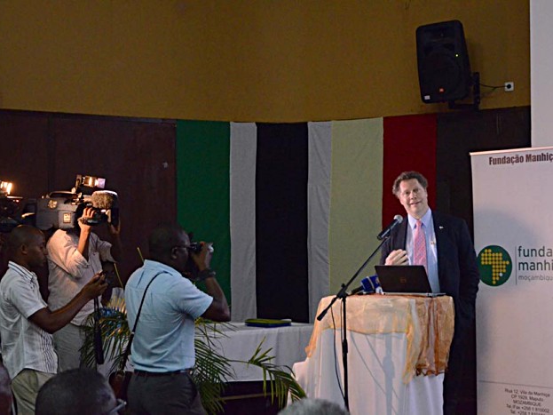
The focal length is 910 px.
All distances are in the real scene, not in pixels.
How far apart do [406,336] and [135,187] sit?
12.9 ft

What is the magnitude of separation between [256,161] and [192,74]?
102 cm

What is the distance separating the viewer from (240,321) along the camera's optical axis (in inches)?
337

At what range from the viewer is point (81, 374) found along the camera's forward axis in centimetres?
230

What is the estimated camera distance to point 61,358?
6.18 metres

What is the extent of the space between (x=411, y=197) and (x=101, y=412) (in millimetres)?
3807

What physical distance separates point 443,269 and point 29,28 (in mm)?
4214

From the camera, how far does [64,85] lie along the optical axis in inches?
312

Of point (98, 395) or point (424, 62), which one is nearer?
point (98, 395)

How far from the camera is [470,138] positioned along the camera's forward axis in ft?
25.0

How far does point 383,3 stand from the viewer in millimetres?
8205

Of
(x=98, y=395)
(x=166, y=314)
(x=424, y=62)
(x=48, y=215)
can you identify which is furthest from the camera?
(x=424, y=62)

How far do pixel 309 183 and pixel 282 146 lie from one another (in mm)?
458

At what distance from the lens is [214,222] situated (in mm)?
8573

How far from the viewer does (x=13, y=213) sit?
19.7 feet

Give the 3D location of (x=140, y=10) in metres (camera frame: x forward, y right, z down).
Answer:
(8.35, -1.24, -1.80)

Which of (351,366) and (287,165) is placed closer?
(351,366)

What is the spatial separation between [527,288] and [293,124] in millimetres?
3157

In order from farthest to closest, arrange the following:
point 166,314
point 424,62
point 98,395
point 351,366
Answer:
1. point 424,62
2. point 351,366
3. point 166,314
4. point 98,395

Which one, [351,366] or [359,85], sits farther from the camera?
[359,85]

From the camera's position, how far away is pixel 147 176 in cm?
831

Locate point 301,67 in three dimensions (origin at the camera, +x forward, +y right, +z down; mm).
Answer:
(8635, 235, -1326)

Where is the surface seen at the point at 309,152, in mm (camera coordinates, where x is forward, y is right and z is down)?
(8456, 304, -509)
